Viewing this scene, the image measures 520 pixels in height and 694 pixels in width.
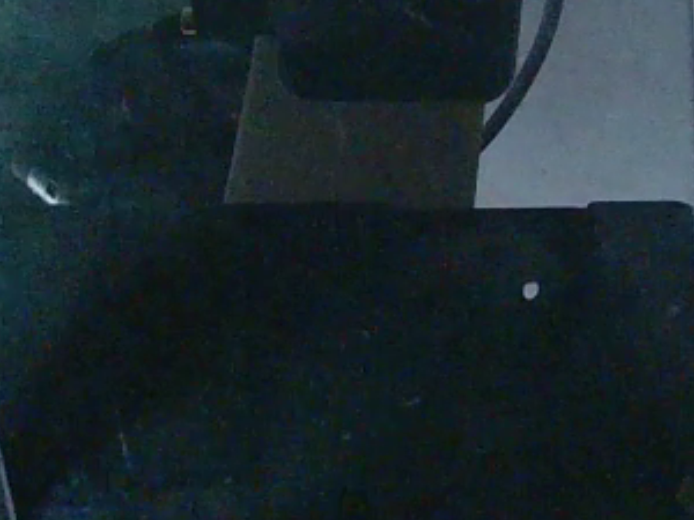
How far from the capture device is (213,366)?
3.43 inches

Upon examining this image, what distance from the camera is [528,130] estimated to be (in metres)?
0.08

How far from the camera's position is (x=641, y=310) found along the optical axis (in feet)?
0.27

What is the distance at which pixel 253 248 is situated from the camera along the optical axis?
84 millimetres

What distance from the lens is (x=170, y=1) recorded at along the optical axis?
78mm

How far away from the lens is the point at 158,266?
85mm

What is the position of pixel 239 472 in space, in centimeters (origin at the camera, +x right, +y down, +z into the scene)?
(-1.0, 2.1, 9.0)

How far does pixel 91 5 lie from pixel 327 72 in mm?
22

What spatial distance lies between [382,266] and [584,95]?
24mm

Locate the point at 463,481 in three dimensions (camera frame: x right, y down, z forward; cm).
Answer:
(1.1, 2.1, 8.9)

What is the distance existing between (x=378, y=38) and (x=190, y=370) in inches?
1.42

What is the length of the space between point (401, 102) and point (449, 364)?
0.03m

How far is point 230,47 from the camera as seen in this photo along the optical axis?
0.08m

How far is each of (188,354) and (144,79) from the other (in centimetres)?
2.6

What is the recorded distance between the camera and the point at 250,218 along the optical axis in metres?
0.08

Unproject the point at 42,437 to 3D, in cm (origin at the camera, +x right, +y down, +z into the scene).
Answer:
(-3.0, 1.7, 9.1)

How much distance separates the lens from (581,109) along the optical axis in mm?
78
